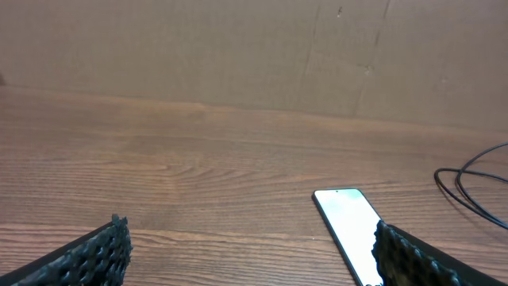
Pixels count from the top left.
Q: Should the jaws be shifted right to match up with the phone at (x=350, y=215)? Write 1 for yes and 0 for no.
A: 1
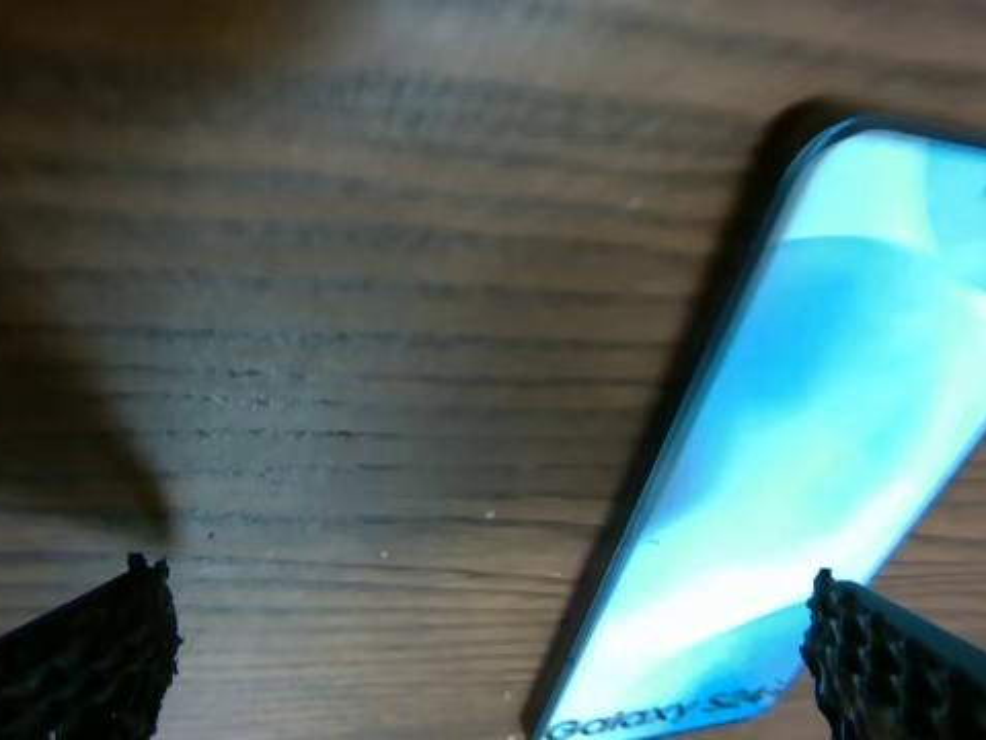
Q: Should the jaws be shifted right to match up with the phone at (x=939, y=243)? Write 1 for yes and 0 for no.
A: 1
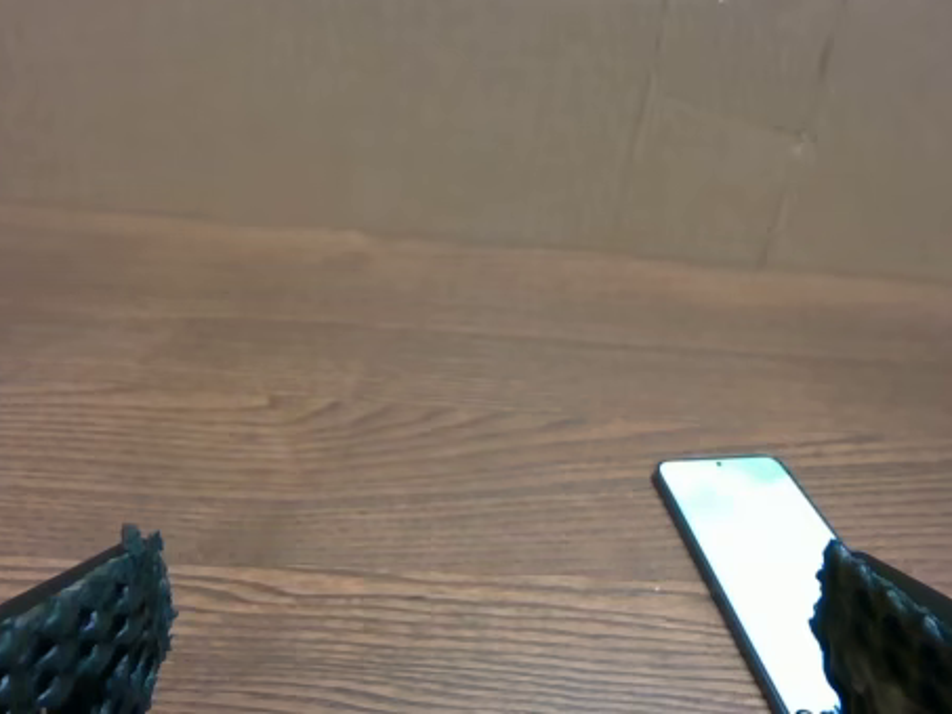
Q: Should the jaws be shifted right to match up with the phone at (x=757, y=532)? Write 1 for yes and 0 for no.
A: 1
